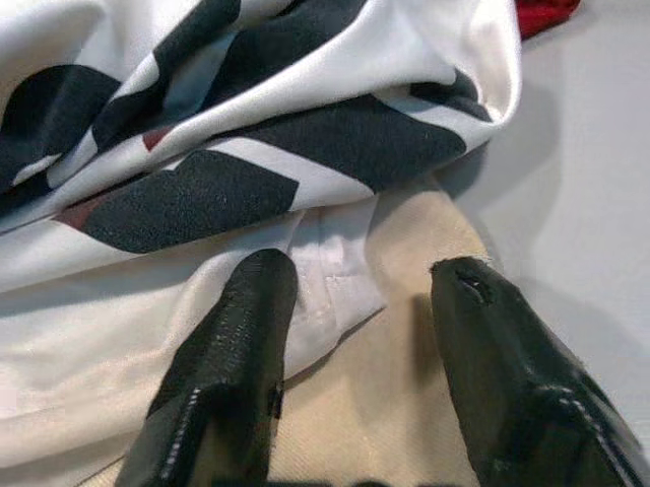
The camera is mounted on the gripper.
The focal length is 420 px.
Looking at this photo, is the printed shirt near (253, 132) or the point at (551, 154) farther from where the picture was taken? the point at (551, 154)
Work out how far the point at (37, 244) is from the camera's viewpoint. 96 millimetres
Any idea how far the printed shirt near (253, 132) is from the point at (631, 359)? 111 millimetres
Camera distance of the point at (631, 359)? 106 millimetres
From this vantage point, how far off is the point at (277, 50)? 101 millimetres
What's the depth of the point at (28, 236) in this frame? 97 millimetres
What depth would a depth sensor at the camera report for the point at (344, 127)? 105 millimetres
